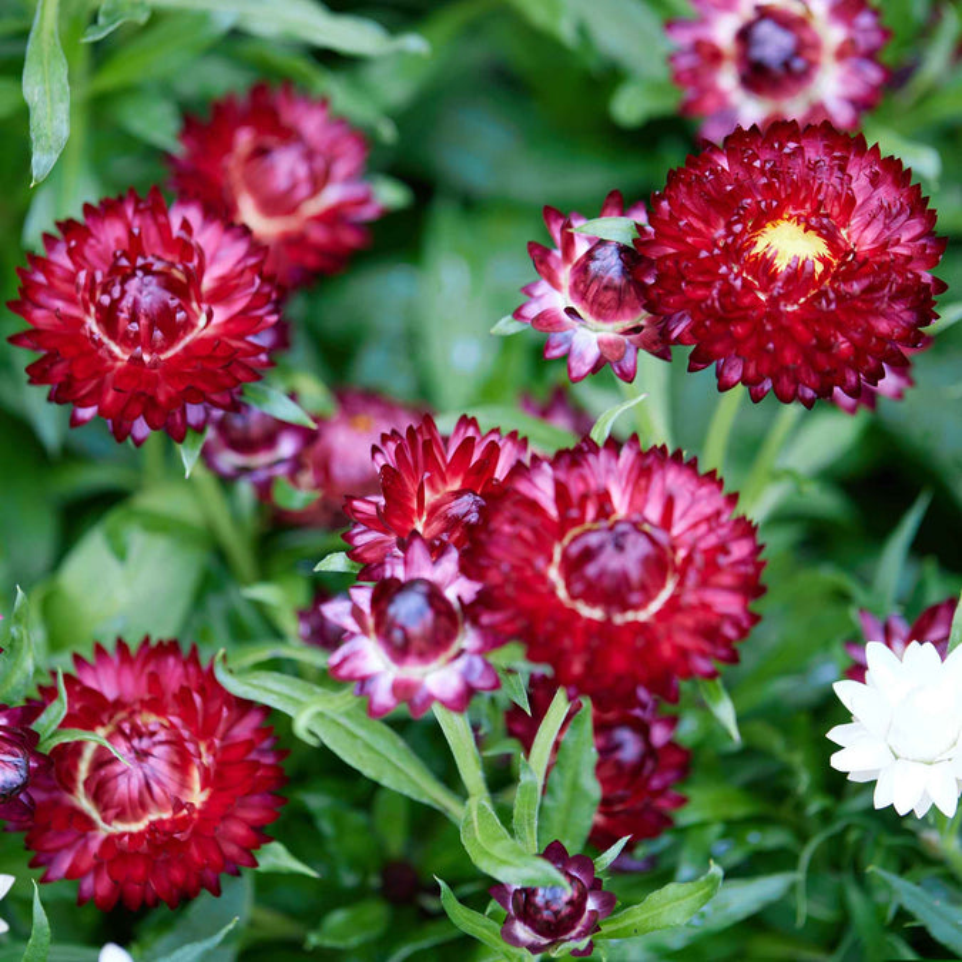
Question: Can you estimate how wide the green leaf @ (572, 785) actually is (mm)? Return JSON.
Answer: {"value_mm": 10}

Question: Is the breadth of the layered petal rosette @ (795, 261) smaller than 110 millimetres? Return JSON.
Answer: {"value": true}

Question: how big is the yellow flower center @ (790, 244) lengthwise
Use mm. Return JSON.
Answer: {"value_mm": 12}

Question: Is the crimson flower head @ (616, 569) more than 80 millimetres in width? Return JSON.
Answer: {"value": false}

